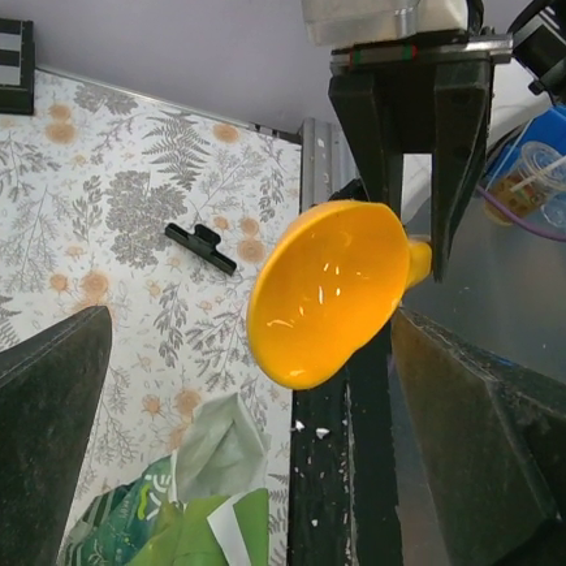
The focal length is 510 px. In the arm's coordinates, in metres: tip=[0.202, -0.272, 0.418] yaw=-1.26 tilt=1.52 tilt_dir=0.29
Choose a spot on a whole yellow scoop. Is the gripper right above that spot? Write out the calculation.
Whole yellow scoop: pixel (340, 269)
Spot straight below the gripper: (144, 506)
Error right in the image ≈ 0.046 m
Error up in the image ≈ 0.047 m
Image right, in the arm's axes = (cos(yaw), sin(yaw)) = (cos(-1.26), sin(-1.26)) = (0.306, -0.952)
Image up, in the arm's axes = (-sin(yaw), cos(yaw)) = (0.952, 0.306)
Move = error right × image right + error up × image up = 0.046 × (0.306, -0.952) + 0.047 × (0.952, 0.306) = (0.059, -0.029) m
Target = tip + move = (0.202, -0.272) + (0.059, -0.029) = (0.261, -0.301) m
Distance to move = √(0.059² + (-0.029)²) = 0.066 m
Lined up (within 0.02 m)? 0.066 ≥ 0.02, so no
